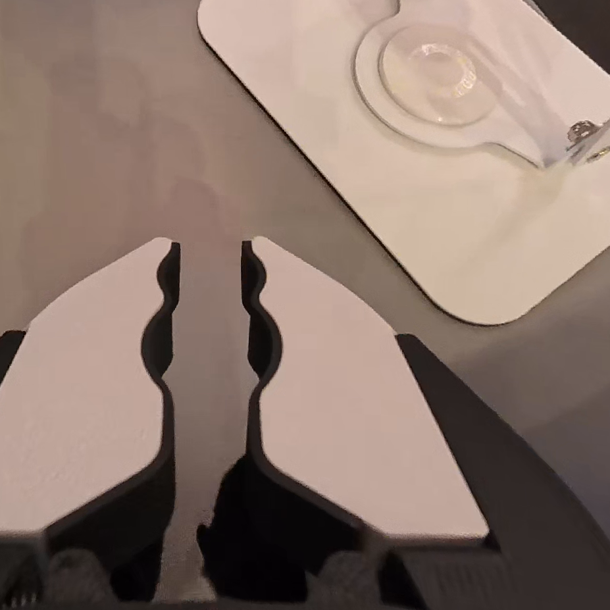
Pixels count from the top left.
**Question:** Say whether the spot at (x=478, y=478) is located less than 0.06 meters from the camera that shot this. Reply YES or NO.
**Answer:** NO.

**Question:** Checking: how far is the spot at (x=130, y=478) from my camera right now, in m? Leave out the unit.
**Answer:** 0.067

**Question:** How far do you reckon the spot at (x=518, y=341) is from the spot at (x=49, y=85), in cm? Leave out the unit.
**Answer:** 24.8

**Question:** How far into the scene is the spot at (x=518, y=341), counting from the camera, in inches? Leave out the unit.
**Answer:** 9.8

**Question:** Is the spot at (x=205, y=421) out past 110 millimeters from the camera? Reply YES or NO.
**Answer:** YES.

